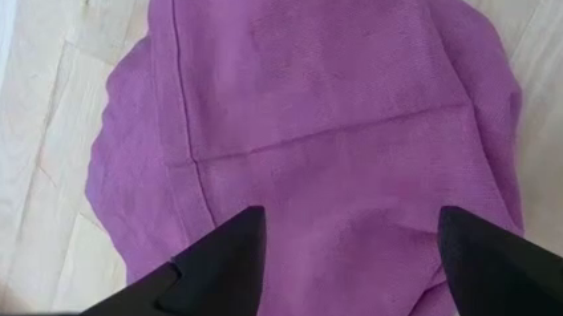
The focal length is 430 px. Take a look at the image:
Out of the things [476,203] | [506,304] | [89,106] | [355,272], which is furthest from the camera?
[89,106]

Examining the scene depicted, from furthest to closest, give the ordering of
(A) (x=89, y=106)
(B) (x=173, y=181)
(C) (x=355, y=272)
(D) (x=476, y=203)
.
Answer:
(A) (x=89, y=106) > (B) (x=173, y=181) > (C) (x=355, y=272) > (D) (x=476, y=203)

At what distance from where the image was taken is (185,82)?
0.18 meters

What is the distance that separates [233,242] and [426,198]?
8.8cm

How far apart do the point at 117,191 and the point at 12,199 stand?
14.3 centimetres

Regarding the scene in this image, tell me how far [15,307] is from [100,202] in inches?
6.12

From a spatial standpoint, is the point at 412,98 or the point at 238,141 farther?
the point at 238,141

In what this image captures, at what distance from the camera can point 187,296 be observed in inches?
2.50

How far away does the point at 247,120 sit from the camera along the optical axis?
0.17 m

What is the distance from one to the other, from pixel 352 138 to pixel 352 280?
55 millimetres

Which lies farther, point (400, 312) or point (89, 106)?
point (89, 106)

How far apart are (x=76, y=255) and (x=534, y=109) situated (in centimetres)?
26.8

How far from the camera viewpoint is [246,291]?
88 mm

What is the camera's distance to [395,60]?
0.15 metres

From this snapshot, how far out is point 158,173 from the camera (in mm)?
191

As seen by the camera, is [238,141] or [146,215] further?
[146,215]

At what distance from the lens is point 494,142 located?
142 mm

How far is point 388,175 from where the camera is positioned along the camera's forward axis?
0.16 m

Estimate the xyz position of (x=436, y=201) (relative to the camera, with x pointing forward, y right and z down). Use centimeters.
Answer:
(14.6, 5.4, 1.5)

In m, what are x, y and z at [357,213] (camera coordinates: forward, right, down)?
(0.158, 0.029, 0.020)

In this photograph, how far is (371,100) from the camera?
153 millimetres

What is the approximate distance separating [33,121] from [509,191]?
0.28 m

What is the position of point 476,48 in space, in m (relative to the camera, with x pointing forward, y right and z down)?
(0.145, 0.068, -0.039)
